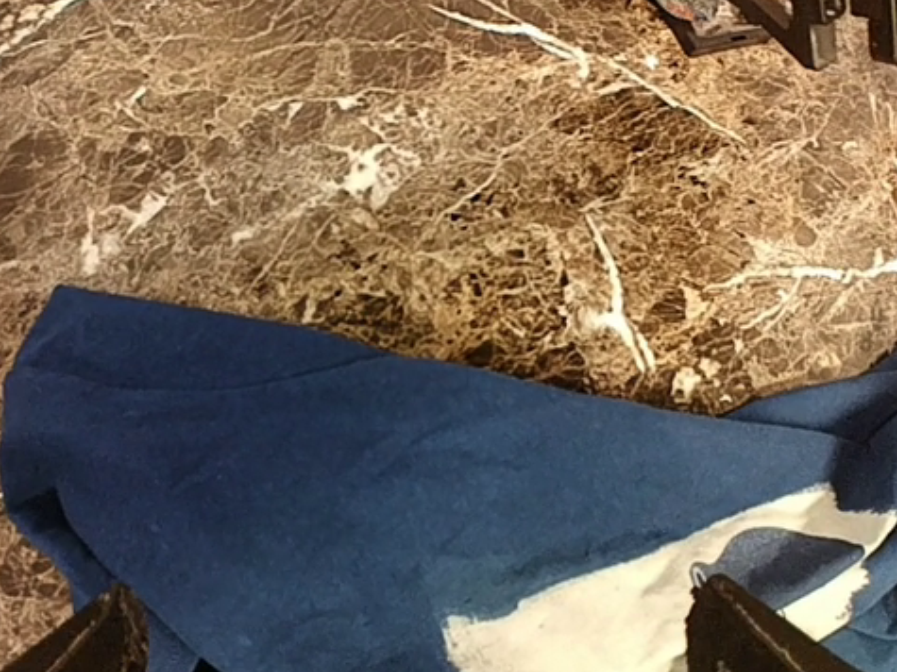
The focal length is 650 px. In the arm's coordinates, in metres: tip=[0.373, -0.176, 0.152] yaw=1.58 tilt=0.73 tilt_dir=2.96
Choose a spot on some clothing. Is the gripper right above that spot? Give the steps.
Clothing: at (372, 540)
Going straight down, the gripper lands at: (369, 560)
Error right in the picture ≈ 0.001 m
Error up in the picture ≈ 0.006 m
Picture right, in the arm's axes = (cos(yaw), sin(yaw)) = (cos(1.58), sin(1.58)) = (-0.009, 1.000)
Picture up, in the arm's axes = (-sin(yaw), cos(yaw)) = (-1.000, -0.009)
Move = error right × picture right + error up × picture up = 0.001 × (-0.009, 1.000) + 0.006 × (-1.000, -0.009) = (-0.006, 0.001) m
New position = tip + move = (0.373, -0.176) + (-0.006, 0.001) = (0.367, -0.175) m
Distance to move = √((-0.006)² + 0.001²) = 0.006 m
Lined up (within 0.02 m)? 0.006 < 0.02, so yes
